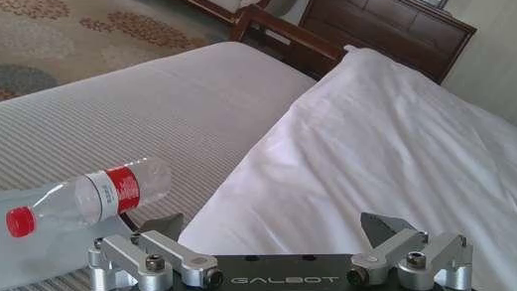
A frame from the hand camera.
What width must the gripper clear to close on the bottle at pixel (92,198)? ~2.3 inches
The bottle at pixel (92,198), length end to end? ~8.3 inches
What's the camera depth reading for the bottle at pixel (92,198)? ~18.5 inches
